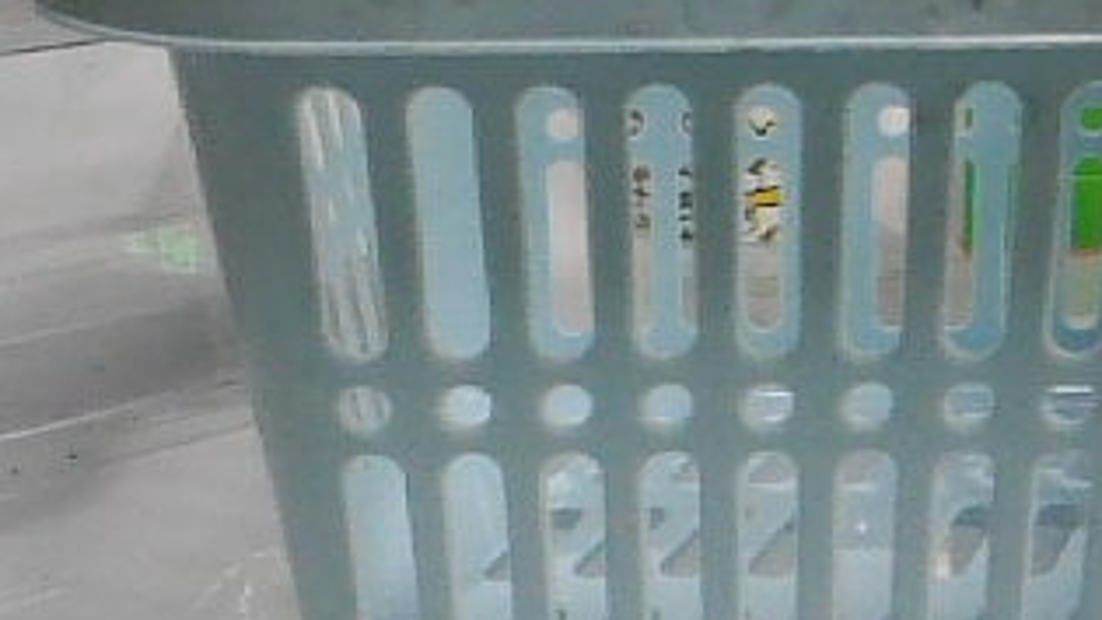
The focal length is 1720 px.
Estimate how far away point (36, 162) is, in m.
0.747
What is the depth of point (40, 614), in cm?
42.6
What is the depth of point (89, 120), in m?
0.811
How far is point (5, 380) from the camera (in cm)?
54.3
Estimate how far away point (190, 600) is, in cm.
43.2
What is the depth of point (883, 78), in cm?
29.5
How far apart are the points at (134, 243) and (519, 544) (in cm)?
37.5
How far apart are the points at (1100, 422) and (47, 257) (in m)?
0.460
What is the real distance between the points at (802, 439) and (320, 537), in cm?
9.9
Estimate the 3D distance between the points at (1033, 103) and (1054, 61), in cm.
0.8
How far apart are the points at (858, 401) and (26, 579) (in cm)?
24.1
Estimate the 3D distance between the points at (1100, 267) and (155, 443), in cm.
31.5
